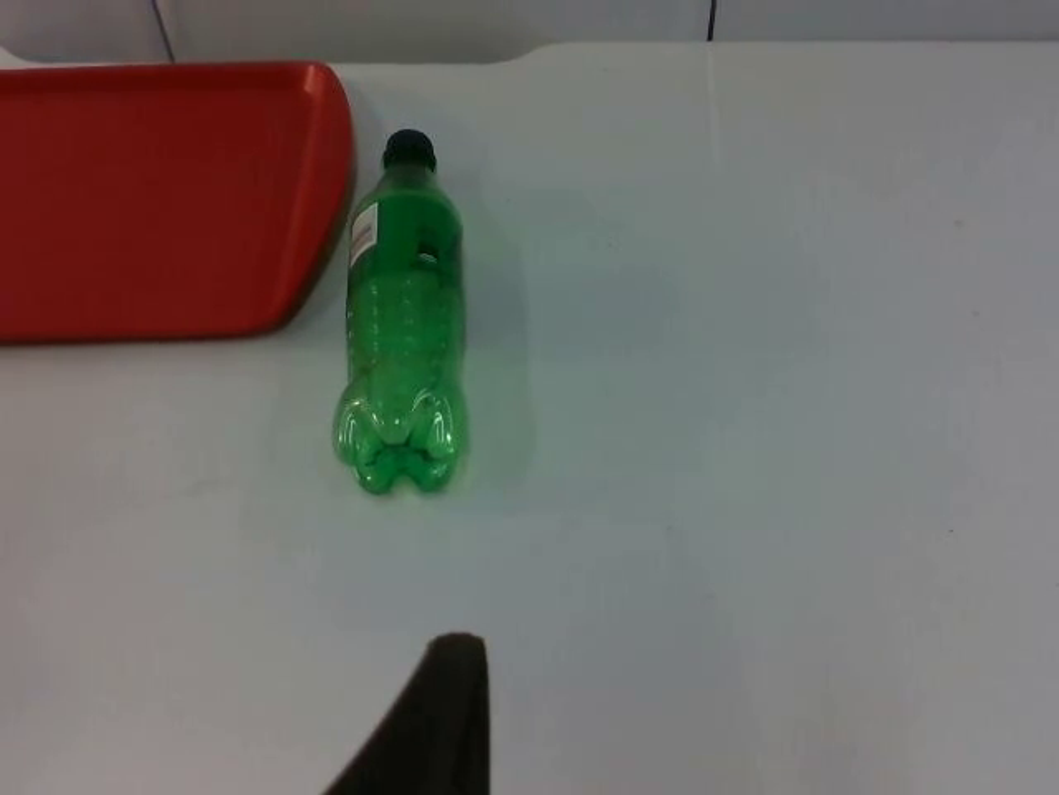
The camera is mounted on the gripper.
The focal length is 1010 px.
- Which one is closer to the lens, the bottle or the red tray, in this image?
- the bottle
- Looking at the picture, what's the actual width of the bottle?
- approx. 58 mm
